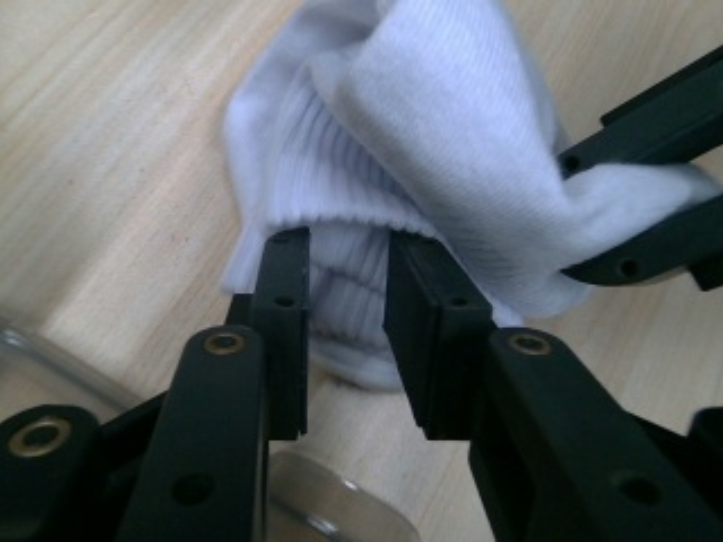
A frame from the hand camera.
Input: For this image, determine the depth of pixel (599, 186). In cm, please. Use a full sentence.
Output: Pixel (599, 186) sits 8.9 cm from the camera.
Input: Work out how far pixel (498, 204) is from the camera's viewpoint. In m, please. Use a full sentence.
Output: The estimated depth of pixel (498, 204) from the camera is 0.091 m.
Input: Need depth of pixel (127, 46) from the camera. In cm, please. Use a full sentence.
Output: Pixel (127, 46) appears at a camera distance of 13.1 cm.
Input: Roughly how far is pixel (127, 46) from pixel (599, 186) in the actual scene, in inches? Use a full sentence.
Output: Measured point to point, pixel (127, 46) and pixel (599, 186) are 4.9 in apart.
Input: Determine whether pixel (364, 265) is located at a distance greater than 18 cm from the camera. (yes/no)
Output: no
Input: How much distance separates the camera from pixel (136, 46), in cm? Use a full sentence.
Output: Pixel (136, 46) has a depth from the camera of 13.2 cm.
